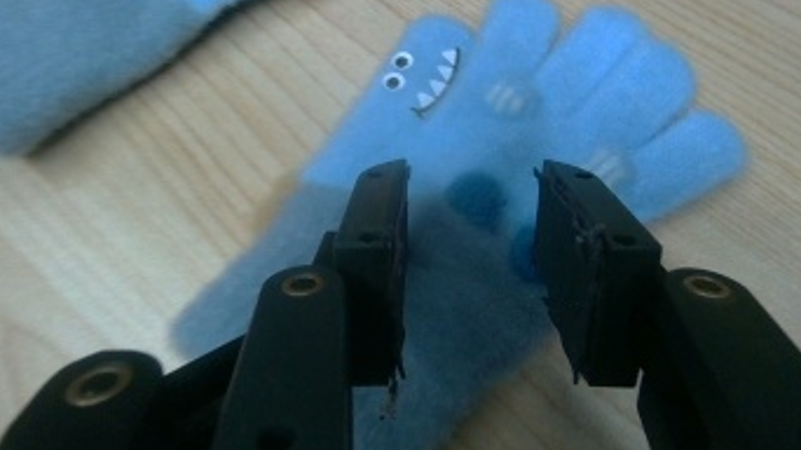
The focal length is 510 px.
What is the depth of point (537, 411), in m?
0.11
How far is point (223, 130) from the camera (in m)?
0.14
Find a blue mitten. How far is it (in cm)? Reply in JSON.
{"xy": [488, 101], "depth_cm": 13.6}
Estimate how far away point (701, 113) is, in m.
0.13
